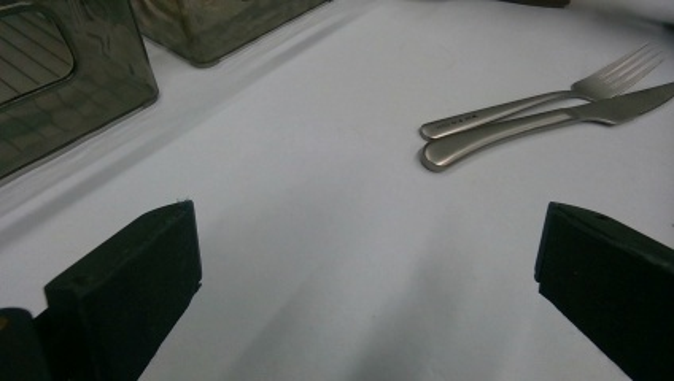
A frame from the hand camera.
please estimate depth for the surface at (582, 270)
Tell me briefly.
Roughly 7 cm.
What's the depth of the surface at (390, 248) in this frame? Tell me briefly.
Depth: 15 cm.
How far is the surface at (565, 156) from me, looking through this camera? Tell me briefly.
Roughly 20 cm from the viewpoint.
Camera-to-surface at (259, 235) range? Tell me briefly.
Somewhere near 15 cm.
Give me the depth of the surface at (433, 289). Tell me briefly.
The camera is 14 cm from the surface at (433, 289).
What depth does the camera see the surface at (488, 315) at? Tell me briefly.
The depth is 14 cm.
